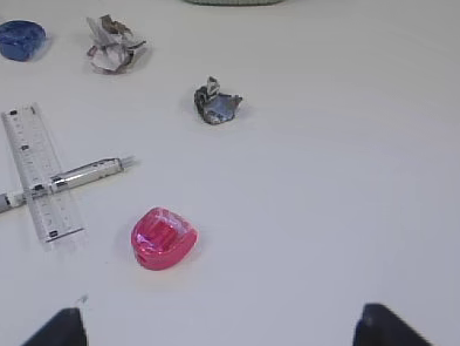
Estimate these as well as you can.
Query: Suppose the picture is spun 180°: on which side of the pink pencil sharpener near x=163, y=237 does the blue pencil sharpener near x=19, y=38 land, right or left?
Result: right
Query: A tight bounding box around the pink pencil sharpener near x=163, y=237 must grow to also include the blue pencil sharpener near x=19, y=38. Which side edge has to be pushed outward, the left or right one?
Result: left
